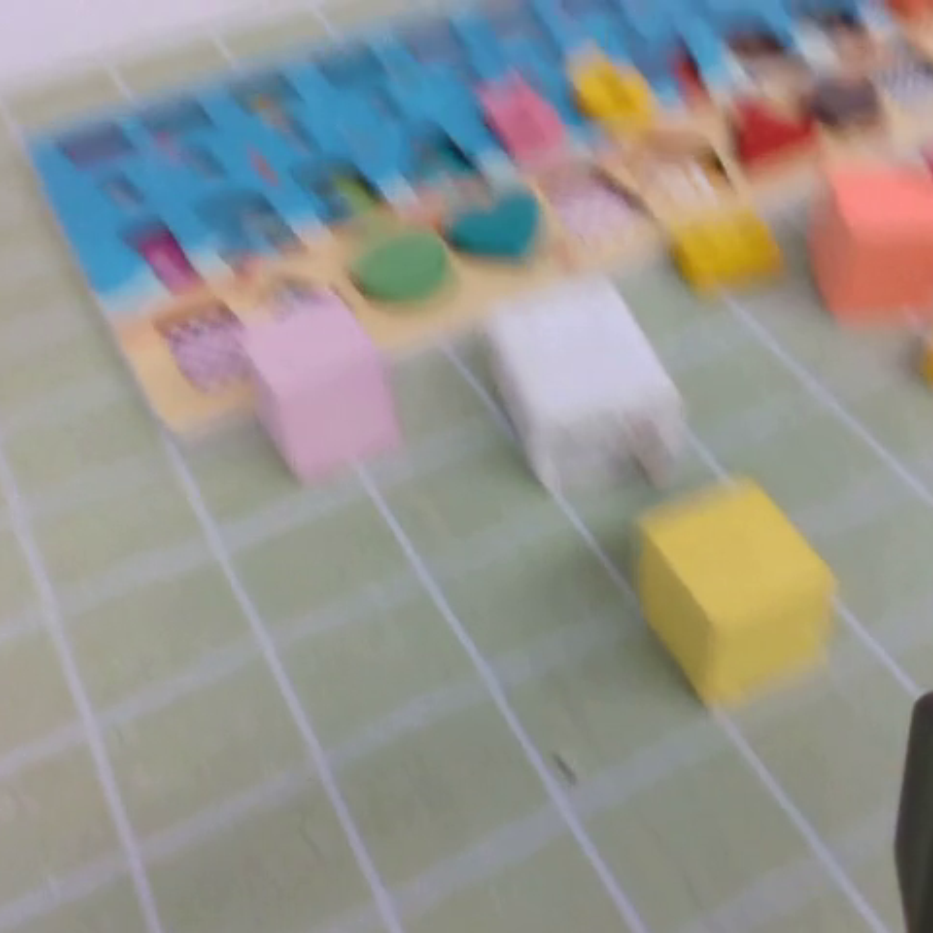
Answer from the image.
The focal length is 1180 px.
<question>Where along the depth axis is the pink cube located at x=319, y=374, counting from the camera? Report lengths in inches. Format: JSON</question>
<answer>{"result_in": 13.7}</answer>
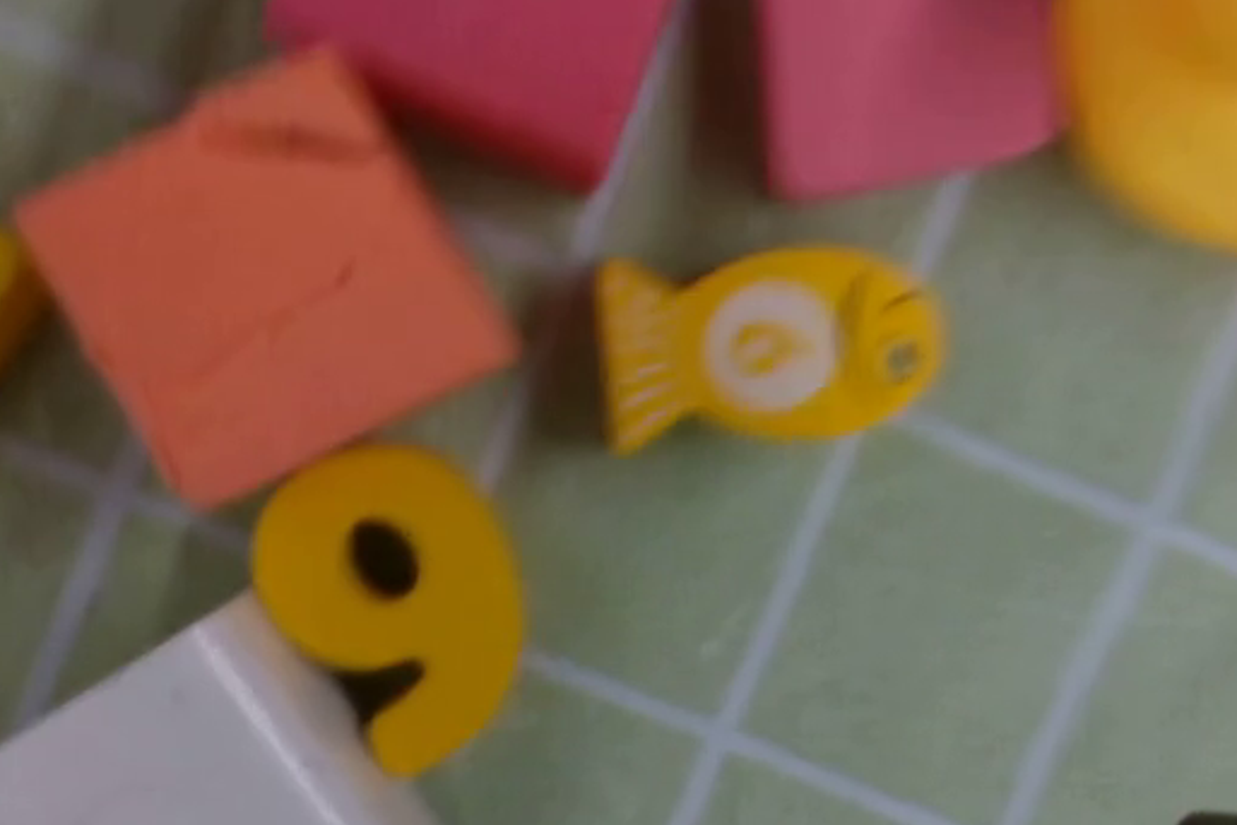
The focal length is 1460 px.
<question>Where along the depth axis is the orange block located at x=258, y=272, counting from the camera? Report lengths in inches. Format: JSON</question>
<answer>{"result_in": 6.0}</answer>
